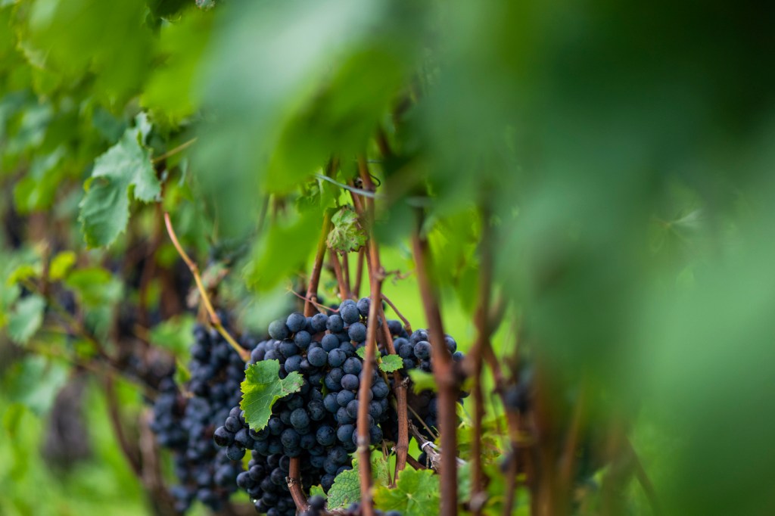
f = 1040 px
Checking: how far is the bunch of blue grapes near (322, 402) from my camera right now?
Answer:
705 mm
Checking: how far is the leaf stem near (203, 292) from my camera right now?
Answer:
899 mm
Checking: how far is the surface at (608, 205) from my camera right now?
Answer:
408 mm
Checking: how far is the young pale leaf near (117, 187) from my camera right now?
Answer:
900 mm
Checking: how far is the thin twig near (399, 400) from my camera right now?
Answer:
699 mm
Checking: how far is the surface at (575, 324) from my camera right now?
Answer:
404 mm
